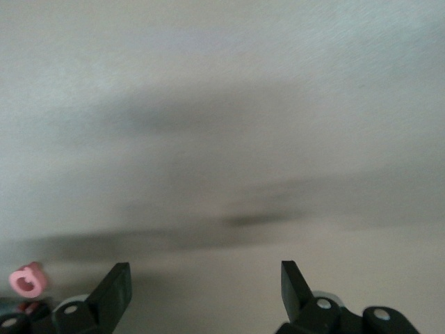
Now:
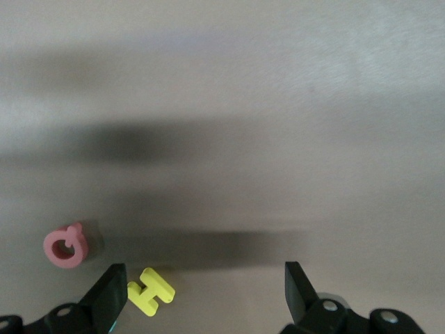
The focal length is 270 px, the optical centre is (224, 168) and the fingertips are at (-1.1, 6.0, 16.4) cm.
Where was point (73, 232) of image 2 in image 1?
[29, 271]
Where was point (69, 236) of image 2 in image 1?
[27, 274]
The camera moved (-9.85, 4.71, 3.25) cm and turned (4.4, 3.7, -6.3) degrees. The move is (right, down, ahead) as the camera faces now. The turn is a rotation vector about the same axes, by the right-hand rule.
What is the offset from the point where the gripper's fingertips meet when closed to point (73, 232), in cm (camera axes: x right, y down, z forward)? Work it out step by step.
Match in image 1: (29, 271)
Lens distortion: small
Without the rotation = (29, 271) rotated by (-4.4, -3.7, 6.3) degrees = (-18, 277)
Parallax in x = -18 - 73 = -91 px
Pixels from centre = -18 - 224 = -242 px
Depth = (focal length × move right - pixels from centre × move ahead) / parallax = (270 × (-9.85) - (-242) × 3.25) / (-91) = (-2659.5 - (-786.5)) / (-91) = -1873 / (-91) = 20.6 cm
Right of the camera ≈ -11.7 cm
Down from the camera ≈ 5.0 cm
Offset = (right, down, depth) - fingertips = (-11.7, 5.0, 20.6) - (-1.1, 6.0, 16.4) = (-10.6, -1.0, 4.2) cm
Between the fingers? no
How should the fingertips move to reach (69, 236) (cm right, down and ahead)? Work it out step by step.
Match in image 1: (27, 274)
Lens distortion: small
Without the rotation = (27, 274) rotated by (-4.4, -3.7, 6.3) degrees = (-21, 280)
Parallax in x = -21 - 69 = -90 px
Pixels from centre = -21 - 224 = -245 px
Depth = (focal length × move right - pixels from centre × move ahead) / parallax = (270 × (-9.85) - (-245) × 3.25) / (-90) = (-2659.5 - (-796.25)) / (-90) = -1863.25 / (-90) = 20.7 cm
Right of the camera = (x - centre x) × depth / focal length = (69 - 224) × 20.7 / 270 = -11.9 cm
Down from the camera = (y - centre y) × depth / focal length = (236 - 168) × 20.7 / 270 = 5.2 cm
Offset = (right, down, depth) - fingertips = (-11.9, 5.2, 20.7) - (-1.1, 6.0, 16.4) = (-10.8, -0.8, 4.3) cm
Between the fingers? no
